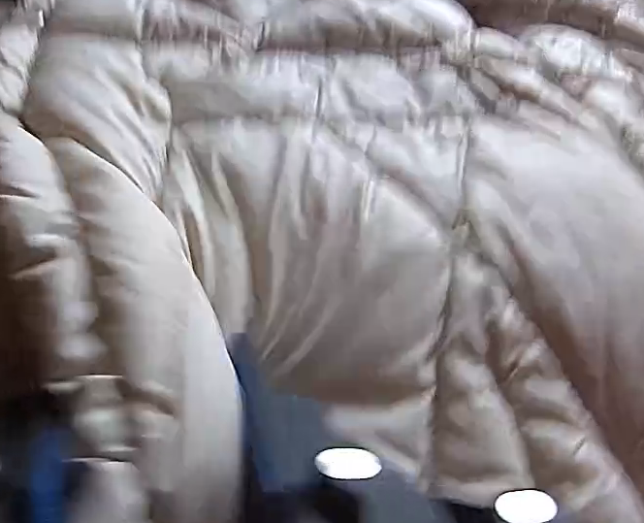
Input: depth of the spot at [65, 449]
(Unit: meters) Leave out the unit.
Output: 0.082
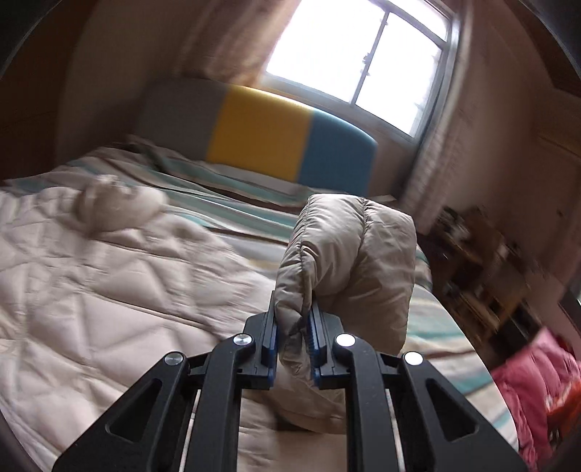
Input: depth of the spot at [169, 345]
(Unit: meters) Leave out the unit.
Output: 0.151
